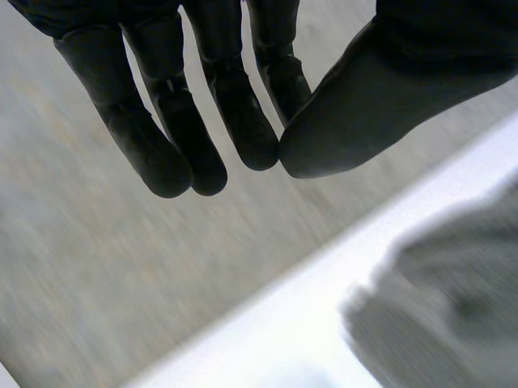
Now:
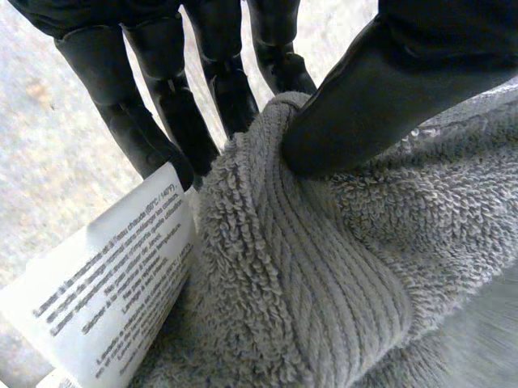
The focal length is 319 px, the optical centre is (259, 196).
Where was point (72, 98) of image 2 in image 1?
hidden
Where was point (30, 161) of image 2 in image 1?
[88, 196]
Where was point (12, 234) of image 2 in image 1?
[67, 266]
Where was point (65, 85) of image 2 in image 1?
hidden
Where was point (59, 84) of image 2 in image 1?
hidden
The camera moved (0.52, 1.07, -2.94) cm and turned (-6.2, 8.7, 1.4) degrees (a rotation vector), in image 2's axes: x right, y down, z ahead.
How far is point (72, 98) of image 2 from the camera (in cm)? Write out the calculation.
Same point in image 1: hidden, so can't triangulate
Depth: about 53.4 cm
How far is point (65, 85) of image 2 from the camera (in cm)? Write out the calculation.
Same point in image 1: hidden, so can't triangulate
Depth: about 52.9 cm
